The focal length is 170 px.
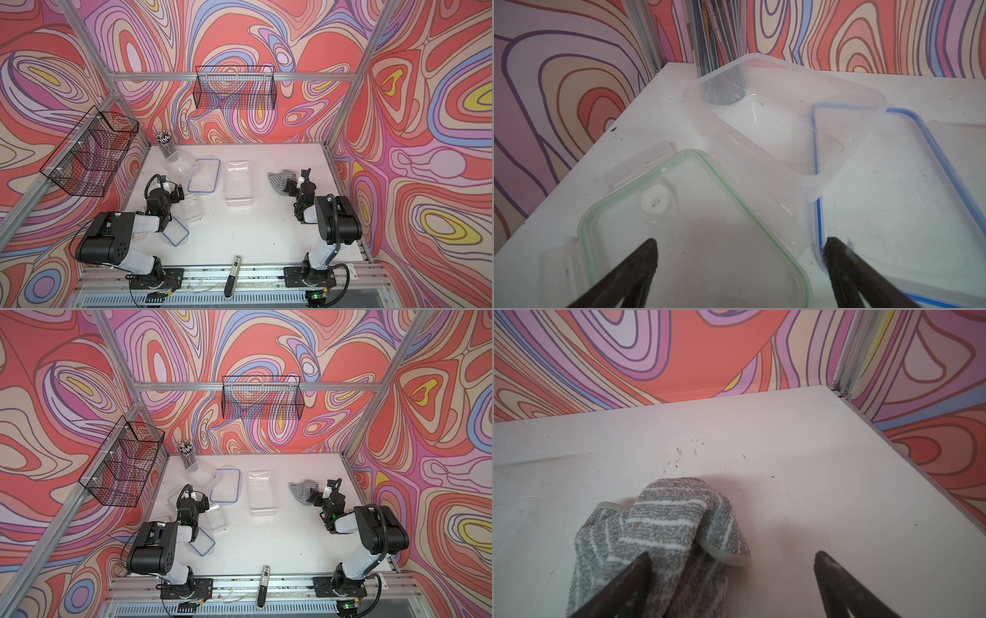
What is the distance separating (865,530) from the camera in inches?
6.61

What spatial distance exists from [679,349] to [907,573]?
448 millimetres

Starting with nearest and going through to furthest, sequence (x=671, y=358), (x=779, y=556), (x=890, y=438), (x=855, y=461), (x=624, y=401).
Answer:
(x=779, y=556) < (x=855, y=461) < (x=890, y=438) < (x=671, y=358) < (x=624, y=401)

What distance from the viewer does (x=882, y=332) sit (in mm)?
303

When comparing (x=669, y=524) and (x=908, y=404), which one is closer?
(x=669, y=524)

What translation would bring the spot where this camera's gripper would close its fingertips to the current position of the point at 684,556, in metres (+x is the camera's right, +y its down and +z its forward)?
(-0.027, -0.002, 0.002)

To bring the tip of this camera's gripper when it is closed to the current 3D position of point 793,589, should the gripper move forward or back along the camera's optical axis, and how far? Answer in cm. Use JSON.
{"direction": "forward", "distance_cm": 4.6}

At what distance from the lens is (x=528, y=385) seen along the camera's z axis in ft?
1.225

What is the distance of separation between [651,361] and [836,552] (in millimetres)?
437

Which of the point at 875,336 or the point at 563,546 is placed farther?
the point at 875,336

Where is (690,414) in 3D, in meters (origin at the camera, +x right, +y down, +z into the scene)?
(-0.081, -0.091, 0.339)

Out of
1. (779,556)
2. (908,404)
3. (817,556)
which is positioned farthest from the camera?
(908,404)

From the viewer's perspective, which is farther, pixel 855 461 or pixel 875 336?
pixel 875 336

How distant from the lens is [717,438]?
0.281m

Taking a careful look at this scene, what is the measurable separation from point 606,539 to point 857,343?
501mm

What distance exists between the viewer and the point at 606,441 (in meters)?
0.296

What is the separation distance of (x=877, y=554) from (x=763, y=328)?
381mm

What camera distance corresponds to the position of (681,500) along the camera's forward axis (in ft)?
0.387

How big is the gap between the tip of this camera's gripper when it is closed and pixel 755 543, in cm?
7.8

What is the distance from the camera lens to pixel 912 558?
150 mm

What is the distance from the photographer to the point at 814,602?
5.30 inches

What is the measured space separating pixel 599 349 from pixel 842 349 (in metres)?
0.506

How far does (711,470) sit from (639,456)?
0.118m

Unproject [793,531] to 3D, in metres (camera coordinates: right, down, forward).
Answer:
(0.062, 0.063, 0.172)

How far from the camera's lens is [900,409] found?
282mm

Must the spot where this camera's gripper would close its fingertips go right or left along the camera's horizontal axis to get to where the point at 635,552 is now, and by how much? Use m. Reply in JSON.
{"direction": "left", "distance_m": 0.057}

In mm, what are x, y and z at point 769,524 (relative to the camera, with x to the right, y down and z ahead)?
(39, 59, 178)
